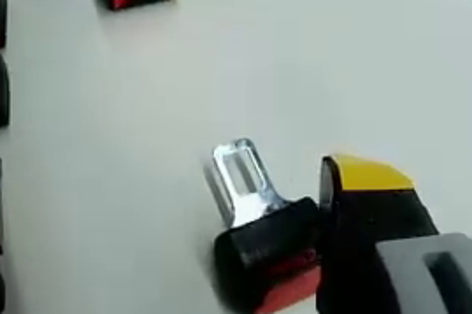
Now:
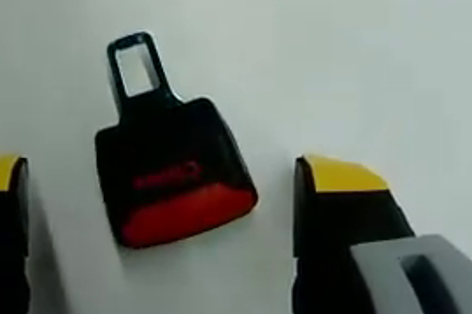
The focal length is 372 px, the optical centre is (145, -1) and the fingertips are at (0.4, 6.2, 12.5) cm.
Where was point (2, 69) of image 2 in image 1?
[88, 167]
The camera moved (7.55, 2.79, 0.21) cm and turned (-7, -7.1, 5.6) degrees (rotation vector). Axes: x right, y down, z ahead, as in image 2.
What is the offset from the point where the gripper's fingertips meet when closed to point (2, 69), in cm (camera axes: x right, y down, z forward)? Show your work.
Match in image 1: (88, 167)
Lens distortion: significant, but it mostly cancels in the depth
With the camera's turn undone = (88, 167) rotated by (7, 7.1, -5.6) degrees = (150, 116)
Shift in x = 150 − 2 = 148 px
Pixels from centre = 150 − 145 = 5 px
Depth = (focal length × move right − pixels from centre × move ahead) / shift = (372 × 7.55 − 5 × 0.21) / 148 = (2808.6 − 1.05) / 148 = 2807.55 / 148 = 19.0 cm
Right of the camera ≈ -7.8 cm
Down from the camera ≈ 3.8 cm
From the fingertips = (right, down, depth) − fingertips = (-7.8, 3.8, 19.0) − (0.4, 6.2, 12.5) = (-8.2, -2.4, 6.5) cm
Is that point where the fingertips would close? no
